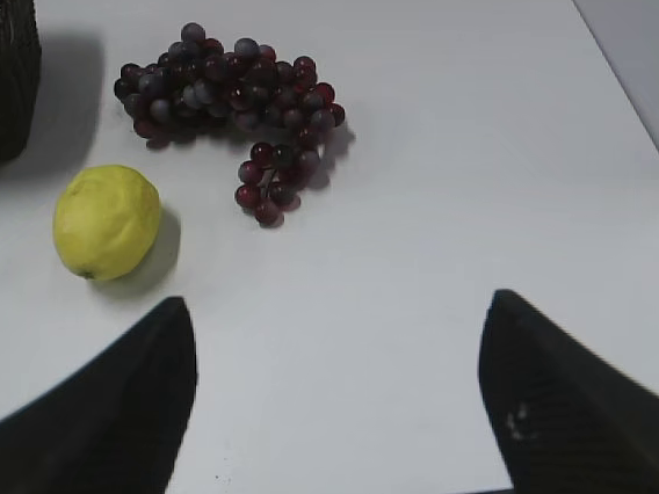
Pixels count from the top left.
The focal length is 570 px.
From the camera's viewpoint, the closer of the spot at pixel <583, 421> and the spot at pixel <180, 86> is the spot at pixel <583, 421>.
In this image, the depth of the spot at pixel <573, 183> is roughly 16.2 inches.
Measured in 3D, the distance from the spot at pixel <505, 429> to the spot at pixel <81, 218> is 11.8 inches.
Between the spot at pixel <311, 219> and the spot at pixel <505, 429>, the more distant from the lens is the spot at pixel <311, 219>.
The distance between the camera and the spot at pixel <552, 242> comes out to 15.1 inches.
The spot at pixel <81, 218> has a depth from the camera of 13.5 inches.
